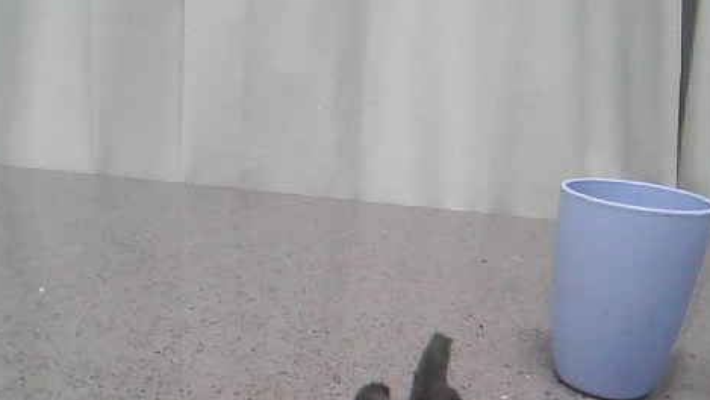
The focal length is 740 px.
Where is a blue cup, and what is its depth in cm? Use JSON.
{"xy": [632, 238], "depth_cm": 35.5}
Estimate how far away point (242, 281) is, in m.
0.515
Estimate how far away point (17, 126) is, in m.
0.759
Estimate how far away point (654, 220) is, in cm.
34.9
